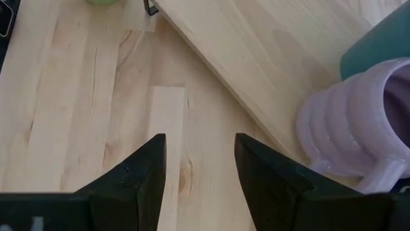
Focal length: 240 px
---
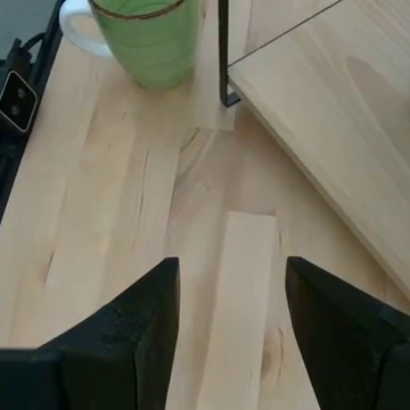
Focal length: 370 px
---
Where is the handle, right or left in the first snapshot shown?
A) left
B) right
B) right
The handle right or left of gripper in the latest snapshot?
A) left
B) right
A) left
